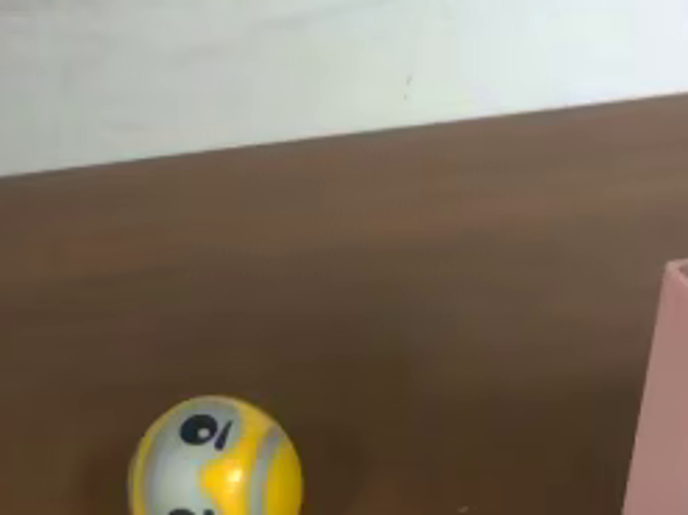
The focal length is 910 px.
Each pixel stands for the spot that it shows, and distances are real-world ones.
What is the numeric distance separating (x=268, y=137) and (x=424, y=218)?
16.3 centimetres

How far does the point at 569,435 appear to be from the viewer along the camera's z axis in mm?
366

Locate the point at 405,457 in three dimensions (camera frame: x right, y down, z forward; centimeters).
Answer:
(2.2, 7.7, 35.6)

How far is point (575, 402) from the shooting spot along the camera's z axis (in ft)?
1.256

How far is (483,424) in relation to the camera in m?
0.374

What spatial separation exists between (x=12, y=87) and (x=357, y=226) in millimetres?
259

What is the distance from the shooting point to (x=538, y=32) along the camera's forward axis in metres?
0.634

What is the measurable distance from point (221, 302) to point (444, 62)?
0.265 metres

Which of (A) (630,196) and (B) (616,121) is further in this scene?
(B) (616,121)

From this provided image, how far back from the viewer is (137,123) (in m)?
0.617

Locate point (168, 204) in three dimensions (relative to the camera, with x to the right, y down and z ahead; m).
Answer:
(-0.112, -0.034, 0.564)

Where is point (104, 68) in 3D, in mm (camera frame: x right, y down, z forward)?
(-161, -128, 594)

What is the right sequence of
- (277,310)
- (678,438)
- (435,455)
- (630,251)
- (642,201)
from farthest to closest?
(642,201), (630,251), (277,310), (435,455), (678,438)

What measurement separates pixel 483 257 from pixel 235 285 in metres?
0.129

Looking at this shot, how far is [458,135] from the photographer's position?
0.631 m

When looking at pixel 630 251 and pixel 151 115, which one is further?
pixel 151 115

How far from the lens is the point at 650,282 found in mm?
460

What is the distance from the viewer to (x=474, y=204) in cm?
54.2

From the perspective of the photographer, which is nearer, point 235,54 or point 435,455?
point 435,455

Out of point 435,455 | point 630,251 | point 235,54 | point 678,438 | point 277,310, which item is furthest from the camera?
point 235,54

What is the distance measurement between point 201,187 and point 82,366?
0.643 feet

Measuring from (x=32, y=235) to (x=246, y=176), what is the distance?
0.472ft

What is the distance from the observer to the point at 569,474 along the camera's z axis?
1.141ft
